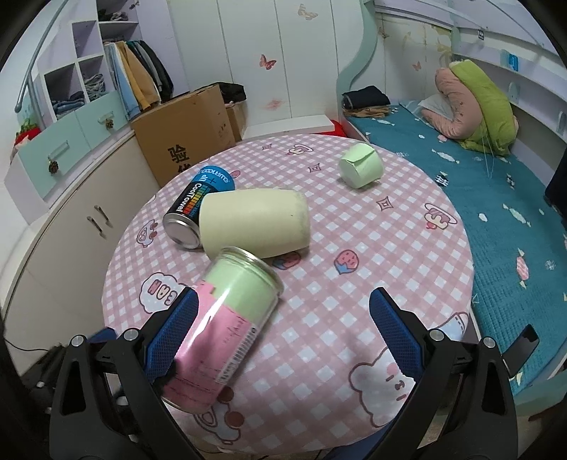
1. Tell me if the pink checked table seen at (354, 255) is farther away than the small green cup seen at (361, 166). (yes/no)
no
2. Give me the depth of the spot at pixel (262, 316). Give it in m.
Estimated at 0.160 m.
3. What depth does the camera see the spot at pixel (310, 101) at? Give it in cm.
Somewhere near 148.6 cm.
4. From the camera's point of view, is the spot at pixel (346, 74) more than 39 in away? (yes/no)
yes
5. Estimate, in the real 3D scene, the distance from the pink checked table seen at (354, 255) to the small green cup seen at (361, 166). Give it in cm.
I get 12.5 cm.
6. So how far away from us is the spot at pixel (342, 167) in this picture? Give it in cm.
Estimated at 30.5 cm.
